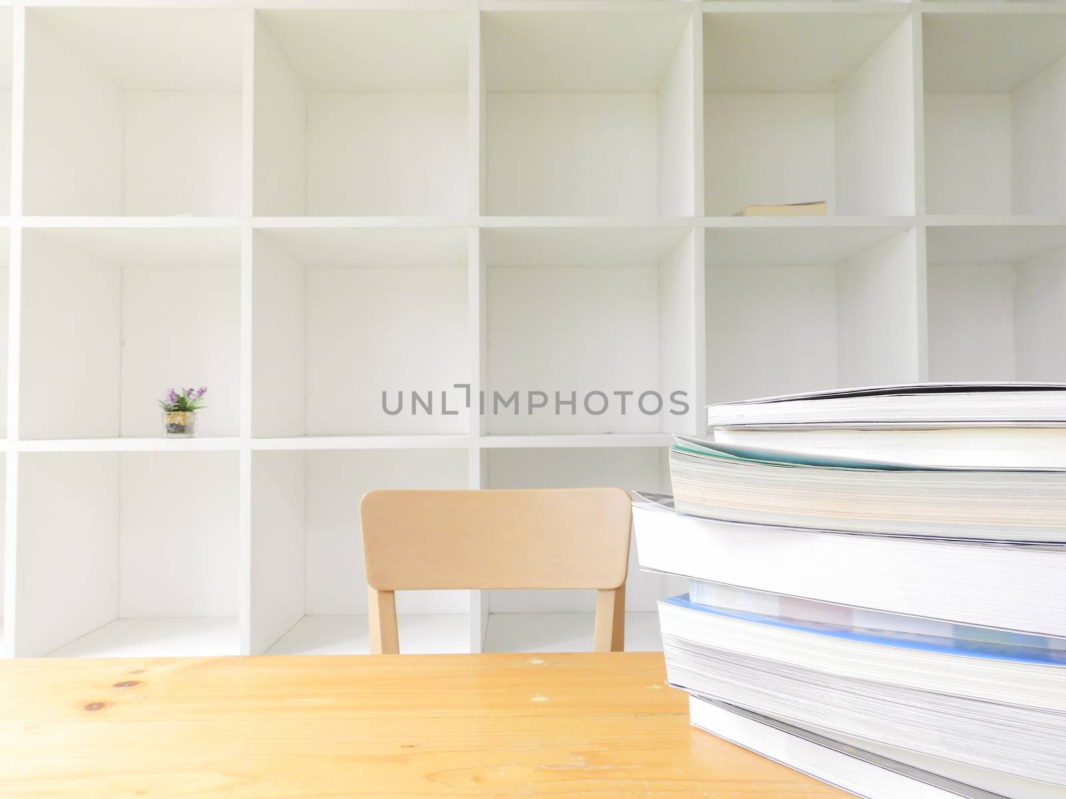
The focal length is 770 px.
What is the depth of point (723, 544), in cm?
46.0
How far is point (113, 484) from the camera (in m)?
1.50
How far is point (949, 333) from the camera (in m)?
1.56
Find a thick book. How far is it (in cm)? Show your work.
Location: (787, 210)
Edge pixels: (733, 214), (829, 208)
Size in pixels = √((829 - 733)² + (214 - 208)²) = 96 px
Actual size ≈ 16.0 cm
Depth = focal length · actual size / size in pixels = 770 · 16.0 / 96 = 128.3 cm
